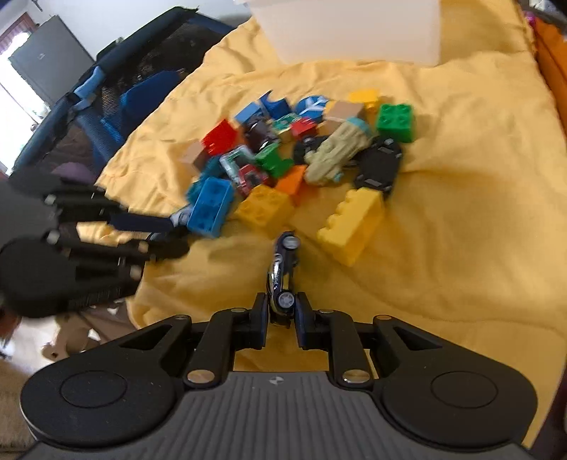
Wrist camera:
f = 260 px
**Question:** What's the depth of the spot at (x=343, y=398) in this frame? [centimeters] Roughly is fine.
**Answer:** Roughly 5 cm.

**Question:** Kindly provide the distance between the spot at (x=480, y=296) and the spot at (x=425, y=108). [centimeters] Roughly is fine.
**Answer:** Roughly 18 cm.

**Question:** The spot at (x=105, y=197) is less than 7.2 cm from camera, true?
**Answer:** No.

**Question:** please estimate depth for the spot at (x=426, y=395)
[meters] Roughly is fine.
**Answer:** Around 0.05 m.

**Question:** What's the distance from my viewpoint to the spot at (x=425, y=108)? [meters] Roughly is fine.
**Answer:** That's 0.21 m.

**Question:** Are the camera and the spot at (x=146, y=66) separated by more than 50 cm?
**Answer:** Yes.

